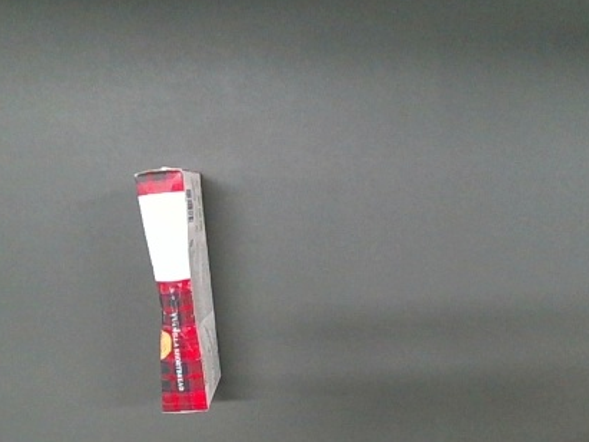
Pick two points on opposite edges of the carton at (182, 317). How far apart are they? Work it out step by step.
True span ≈ 21.5 cm
Endpoints: (166, 167), (193, 411)
Span in pixels = √((193 - 166)² + (411 - 167)²) = 245 px
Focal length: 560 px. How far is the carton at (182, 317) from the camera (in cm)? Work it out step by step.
Distance from the camera = focal length · true span / span in pixels = 560 · 21.5 / 245 = 49.1 cm
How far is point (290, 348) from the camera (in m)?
0.543
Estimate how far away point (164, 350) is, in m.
0.492
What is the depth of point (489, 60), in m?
0.492
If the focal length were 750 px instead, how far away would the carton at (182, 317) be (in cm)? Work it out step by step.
Distance from the camera = focal length · true span / span in pixels = 750 · 21.5 / 245 = 65.8 cm
